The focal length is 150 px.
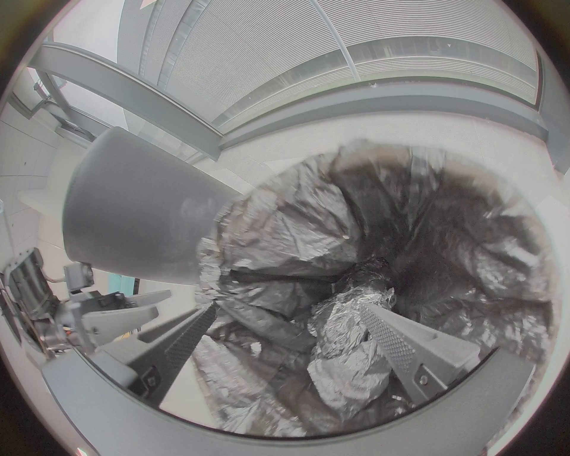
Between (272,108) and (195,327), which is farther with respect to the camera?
(272,108)

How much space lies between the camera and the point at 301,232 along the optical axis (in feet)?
0.298

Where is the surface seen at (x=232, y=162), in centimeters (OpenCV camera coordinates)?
(-27.1, -34.6, 74.3)

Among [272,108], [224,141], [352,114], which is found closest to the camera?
[352,114]

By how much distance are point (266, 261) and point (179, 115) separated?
103.7cm

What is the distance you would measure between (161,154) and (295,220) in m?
0.339

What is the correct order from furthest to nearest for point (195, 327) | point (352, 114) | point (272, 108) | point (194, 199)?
point (272, 108), point (352, 114), point (194, 199), point (195, 327)

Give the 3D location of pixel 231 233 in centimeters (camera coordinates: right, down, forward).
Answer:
(-3.6, 0.3, 10.1)

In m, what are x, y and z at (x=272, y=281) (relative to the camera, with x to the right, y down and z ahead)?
(-0.009, 0.040, 0.117)

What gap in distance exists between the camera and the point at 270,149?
1.826 ft

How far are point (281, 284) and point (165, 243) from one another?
0.252m

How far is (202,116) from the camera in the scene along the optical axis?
2.326 feet

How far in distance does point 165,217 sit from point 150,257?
0.086 metres

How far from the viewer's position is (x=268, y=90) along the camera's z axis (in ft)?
1.509

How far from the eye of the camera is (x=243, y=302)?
109 mm

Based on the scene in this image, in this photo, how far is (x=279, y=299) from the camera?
0.405 ft

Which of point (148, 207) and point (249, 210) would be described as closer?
point (249, 210)

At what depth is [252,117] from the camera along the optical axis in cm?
63.7

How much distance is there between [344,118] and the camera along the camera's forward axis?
1.248ft

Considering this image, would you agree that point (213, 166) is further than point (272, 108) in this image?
Yes

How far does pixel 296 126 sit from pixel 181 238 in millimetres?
522

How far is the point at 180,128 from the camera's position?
68.2 cm

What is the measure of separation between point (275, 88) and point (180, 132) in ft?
2.026
